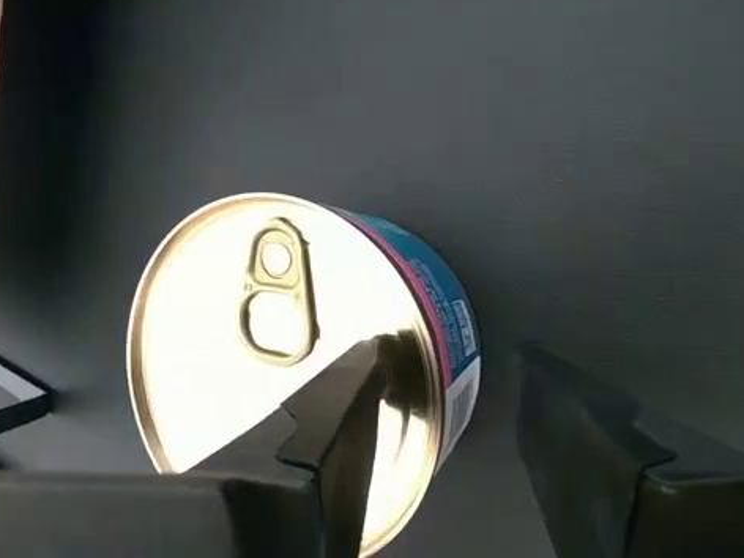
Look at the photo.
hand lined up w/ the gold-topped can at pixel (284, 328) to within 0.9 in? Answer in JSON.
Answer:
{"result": false}
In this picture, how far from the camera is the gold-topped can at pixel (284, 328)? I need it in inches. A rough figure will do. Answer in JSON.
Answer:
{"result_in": 4}
